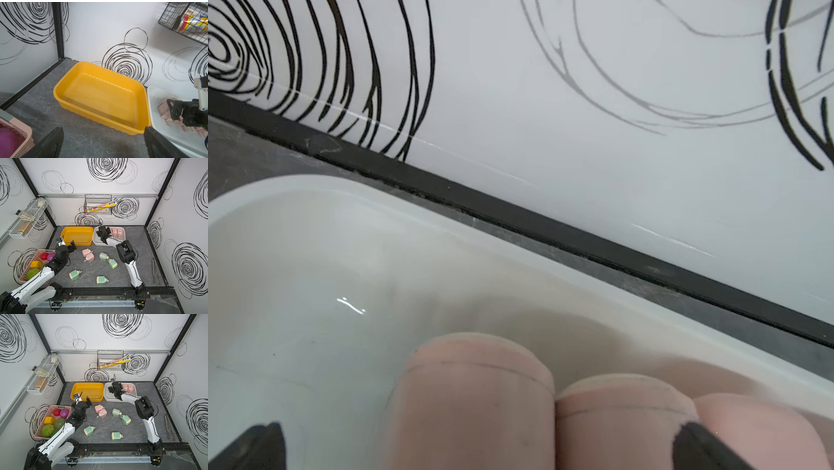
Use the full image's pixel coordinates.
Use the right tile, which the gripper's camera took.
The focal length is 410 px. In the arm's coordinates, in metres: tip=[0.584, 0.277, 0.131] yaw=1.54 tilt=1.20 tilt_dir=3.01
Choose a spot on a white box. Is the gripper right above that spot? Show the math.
White box: at (299, 182)
Going straight down, the gripper lands at: (458, 467)
Gap right in the image ≈ -0.070 m
Gap up in the image ≈ 0.093 m
Image right, in the arm's axes = (cos(yaw), sin(yaw)) = (cos(1.54), sin(1.54)) = (0.031, 1.000)
Image up, in the arm's axes = (-sin(yaw), cos(yaw)) = (-1.000, 0.031)
Move = gap right · image right + gap up · image up = -0.070 · (0.031, 1.000) + 0.093 · (-1.000, 0.031) = (-0.095, -0.067) m
Goal = tip + move = (0.584, 0.277) + (-0.095, -0.067) = (0.489, 0.210) m
Distance to move = √((-0.095)² + (-0.067)²) = 0.116 m
Lined up (within 0.02 m)? 0.116 ≥ 0.02, so no
